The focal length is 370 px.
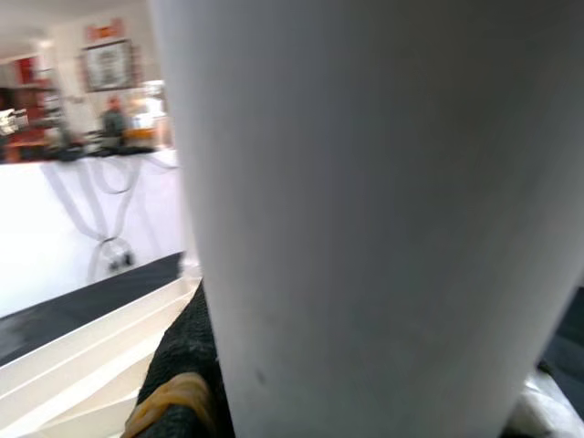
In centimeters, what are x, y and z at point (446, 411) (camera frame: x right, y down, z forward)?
(2.6, 3.2, 6.1)

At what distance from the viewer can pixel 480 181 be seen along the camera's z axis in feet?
0.145

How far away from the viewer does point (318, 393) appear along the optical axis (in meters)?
0.060

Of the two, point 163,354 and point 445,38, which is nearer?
point 445,38

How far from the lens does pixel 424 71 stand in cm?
4.1

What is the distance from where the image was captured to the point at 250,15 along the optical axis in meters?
0.042

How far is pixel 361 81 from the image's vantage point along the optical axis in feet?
0.140

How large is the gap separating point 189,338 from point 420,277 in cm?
4.5

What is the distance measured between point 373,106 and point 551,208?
0.087 feet

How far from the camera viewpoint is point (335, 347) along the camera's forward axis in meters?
0.056

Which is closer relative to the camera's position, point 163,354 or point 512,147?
point 512,147

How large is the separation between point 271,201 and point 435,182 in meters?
0.021

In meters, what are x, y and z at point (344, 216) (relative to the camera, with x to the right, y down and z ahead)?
(0.007, 0.000, 0.048)

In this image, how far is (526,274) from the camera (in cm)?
5.1

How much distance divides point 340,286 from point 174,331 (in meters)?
0.040

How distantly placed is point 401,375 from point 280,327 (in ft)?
0.066

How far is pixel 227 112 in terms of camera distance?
4.8 centimetres

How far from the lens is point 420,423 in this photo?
61 mm

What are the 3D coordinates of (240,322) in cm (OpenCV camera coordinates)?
(-0.8, 1.7, 6.1)

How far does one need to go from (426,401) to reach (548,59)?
5.1 cm

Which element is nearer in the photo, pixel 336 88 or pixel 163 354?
pixel 336 88
